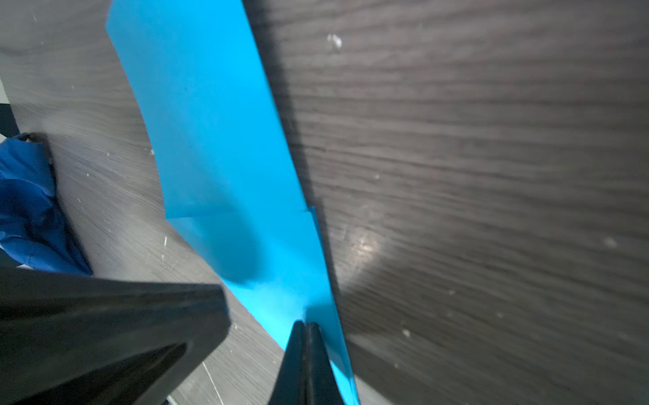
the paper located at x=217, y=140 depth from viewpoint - 9 centimetres.
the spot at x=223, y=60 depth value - 8 centimetres.
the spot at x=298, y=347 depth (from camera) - 8 centimetres.
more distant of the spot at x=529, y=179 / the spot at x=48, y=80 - The spot at x=48, y=80.
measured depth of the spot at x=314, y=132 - 7 centimetres.
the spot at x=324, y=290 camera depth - 8 centimetres.
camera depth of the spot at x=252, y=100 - 8 centimetres.
